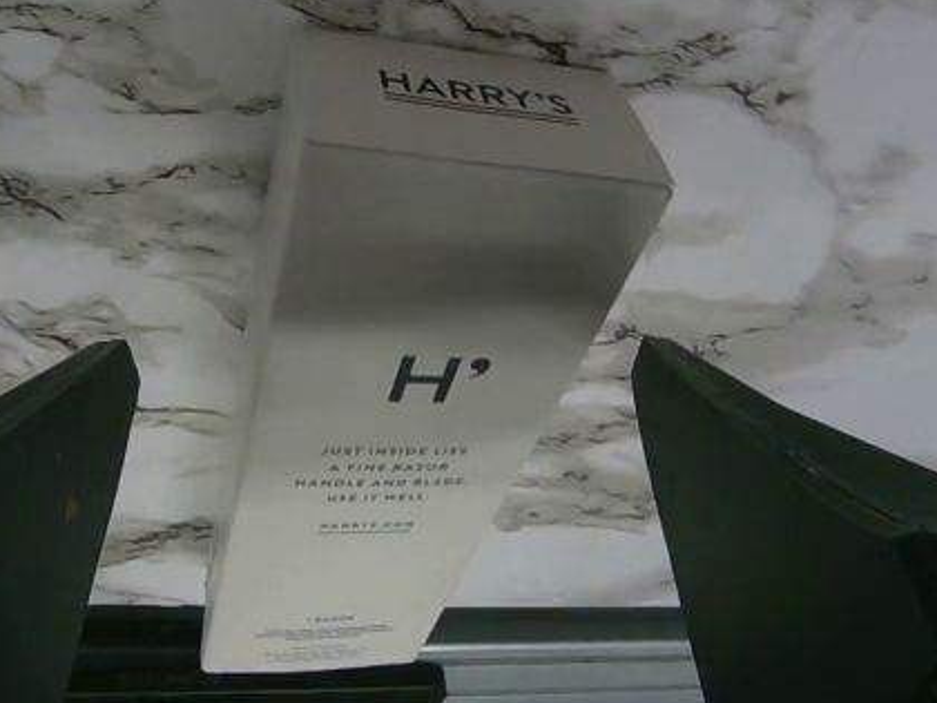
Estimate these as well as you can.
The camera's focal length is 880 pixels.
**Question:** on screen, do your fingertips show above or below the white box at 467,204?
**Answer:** below

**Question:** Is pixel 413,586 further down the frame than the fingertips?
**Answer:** yes

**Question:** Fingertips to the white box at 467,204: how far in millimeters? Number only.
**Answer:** 37

